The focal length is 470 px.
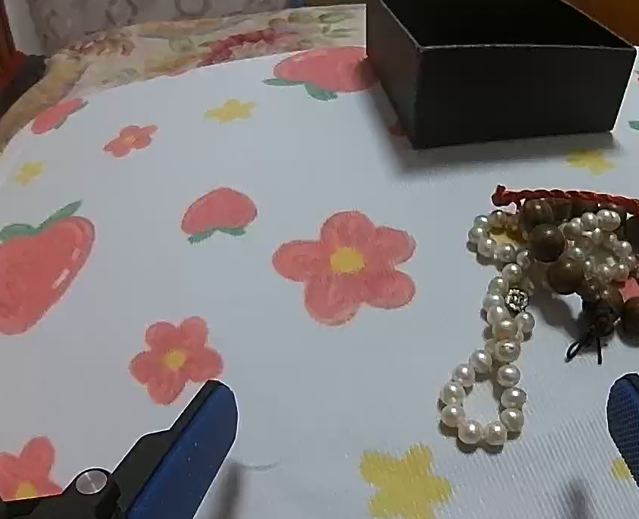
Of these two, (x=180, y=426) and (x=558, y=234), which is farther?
(x=558, y=234)

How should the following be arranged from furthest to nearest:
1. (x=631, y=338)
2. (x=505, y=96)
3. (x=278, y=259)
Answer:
(x=505, y=96) > (x=278, y=259) > (x=631, y=338)

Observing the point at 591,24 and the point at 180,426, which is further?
the point at 591,24

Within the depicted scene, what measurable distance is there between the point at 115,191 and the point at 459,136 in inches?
7.25

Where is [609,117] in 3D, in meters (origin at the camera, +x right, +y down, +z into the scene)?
(0.164, -0.084, 0.223)

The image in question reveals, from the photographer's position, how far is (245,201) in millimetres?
215

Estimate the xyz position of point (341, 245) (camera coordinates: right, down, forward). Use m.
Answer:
(0.009, -0.006, 0.190)

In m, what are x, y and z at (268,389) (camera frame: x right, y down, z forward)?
(-0.018, 0.042, 0.149)

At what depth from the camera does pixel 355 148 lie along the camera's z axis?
0.24 meters

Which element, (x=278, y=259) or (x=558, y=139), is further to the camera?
(x=558, y=139)

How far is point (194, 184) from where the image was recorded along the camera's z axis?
230 mm

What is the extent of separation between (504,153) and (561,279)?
0.326ft

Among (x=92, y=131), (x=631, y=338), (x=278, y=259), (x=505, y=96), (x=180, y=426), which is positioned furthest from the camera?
(x=92, y=131)

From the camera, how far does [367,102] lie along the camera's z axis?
0.27 metres

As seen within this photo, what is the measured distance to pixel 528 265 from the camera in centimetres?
16.3

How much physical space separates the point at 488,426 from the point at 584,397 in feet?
0.12

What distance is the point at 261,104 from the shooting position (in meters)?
0.28

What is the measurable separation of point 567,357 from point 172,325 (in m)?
0.14

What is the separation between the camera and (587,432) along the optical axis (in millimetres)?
122

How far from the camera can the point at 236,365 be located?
0.16m

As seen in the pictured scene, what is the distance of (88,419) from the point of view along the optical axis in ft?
0.48

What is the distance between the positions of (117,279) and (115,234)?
31 millimetres

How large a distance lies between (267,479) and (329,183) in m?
0.14
